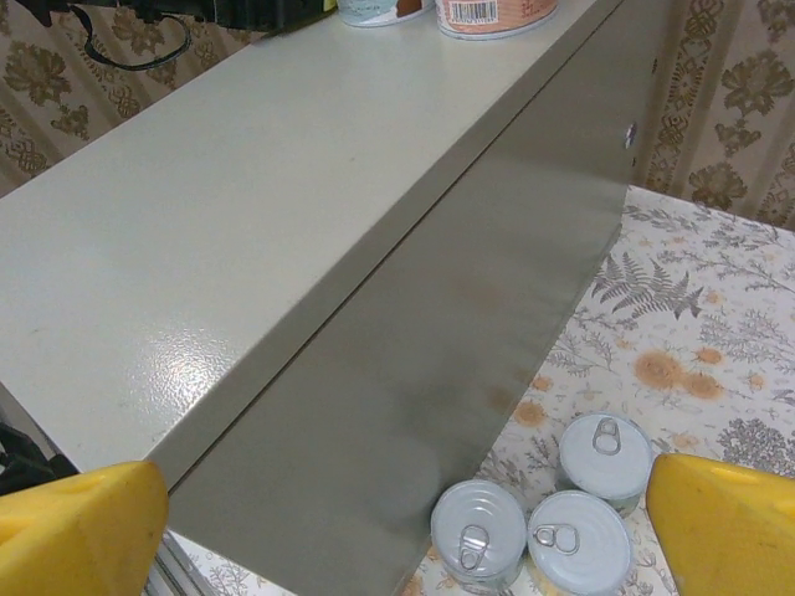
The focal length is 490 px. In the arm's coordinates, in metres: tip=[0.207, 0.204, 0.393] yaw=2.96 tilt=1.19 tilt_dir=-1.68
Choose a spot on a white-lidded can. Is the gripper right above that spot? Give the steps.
White-lidded can: at (478, 528)
Going straight down, the gripper lands at: (429, 530)
Offset right in the image ≈ 0.003 m
Offset up in the image ≈ 0.086 m
Image right, in the arm's axes = (cos(yaw), sin(yaw)) = (cos(2.96), sin(2.96)) = (-0.984, 0.181)
Image up, in the arm's axes = (-sin(yaw), cos(yaw)) = (-0.181, -0.984)
Move = offset right × image right + offset up × image up = 0.003 × (-0.984, 0.181) + 0.086 × (-0.181, -0.984) = (-0.019, -0.084) m
Target = tip + move = (0.207, 0.204) + (-0.019, -0.084) = (0.188, 0.120) m
Length of the move = √((-0.019)² + (-0.084)²) = 0.086 m
Lined up (within 0.02 m)? 0.086 ≥ 0.02, so no
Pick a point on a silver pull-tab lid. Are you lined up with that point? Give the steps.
Silver pull-tab lid: at (605, 441)
Going straight down, the gripper lands at: (429, 530)
Offset right in the image ≈ 0.117 m
Offset up in the image ≈ 0.148 m
Image right, in the arm's axes = (cos(yaw), sin(yaw)) = (cos(2.96), sin(2.96)) = (-0.984, 0.181)
Image up, in the arm's axes = (-sin(yaw), cos(yaw)) = (-0.181, -0.984)
Move = offset right × image right + offset up × image up = 0.117 × (-0.984, 0.181) + 0.148 × (-0.181, -0.984) = (-0.142, -0.124) m
Target = tip + move = (0.207, 0.204) + (-0.142, -0.124) = (0.065, 0.080) m
Length of the move = √((-0.142)² + (-0.124)²) = 0.189 m
Lined up (within 0.02 m)? 0.189 ≥ 0.02, so no
